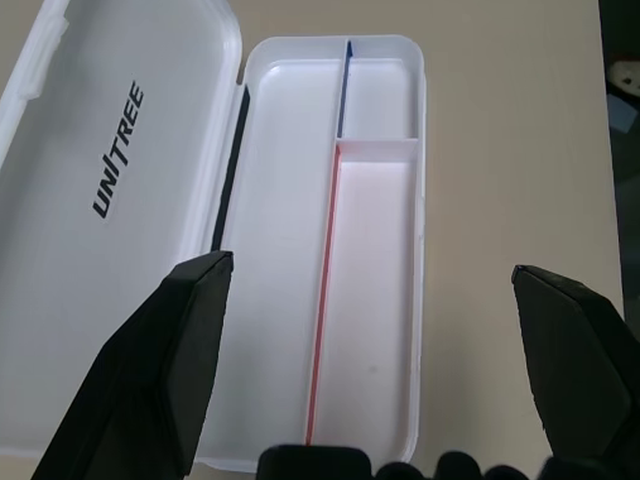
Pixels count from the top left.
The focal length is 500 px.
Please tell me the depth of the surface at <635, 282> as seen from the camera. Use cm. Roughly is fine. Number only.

39

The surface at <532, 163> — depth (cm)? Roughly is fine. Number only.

22

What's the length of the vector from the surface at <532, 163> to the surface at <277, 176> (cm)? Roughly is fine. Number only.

11

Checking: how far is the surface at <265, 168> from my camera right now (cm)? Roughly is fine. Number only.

23

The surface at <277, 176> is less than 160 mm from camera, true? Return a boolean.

false

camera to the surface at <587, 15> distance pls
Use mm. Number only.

248

